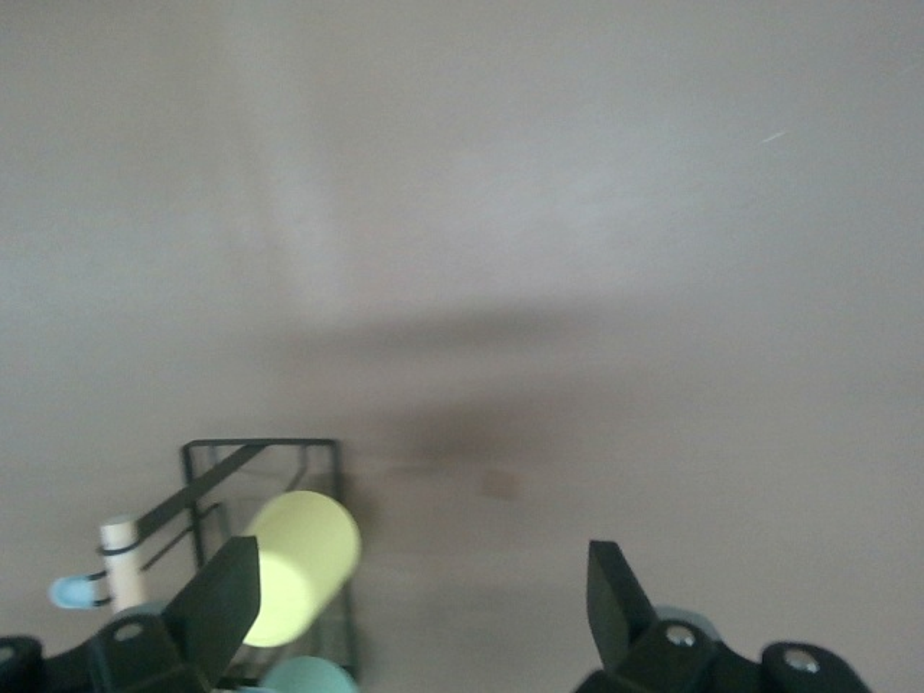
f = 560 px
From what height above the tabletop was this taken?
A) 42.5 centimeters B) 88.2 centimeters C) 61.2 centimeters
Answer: A
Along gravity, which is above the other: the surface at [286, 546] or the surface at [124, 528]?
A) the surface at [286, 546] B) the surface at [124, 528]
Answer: B
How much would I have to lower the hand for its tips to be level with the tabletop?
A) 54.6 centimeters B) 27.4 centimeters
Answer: B
